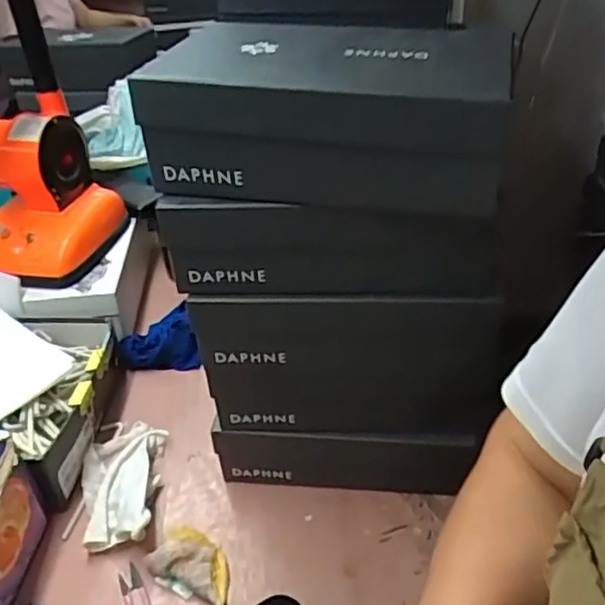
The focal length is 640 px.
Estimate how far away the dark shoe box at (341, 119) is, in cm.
58.2
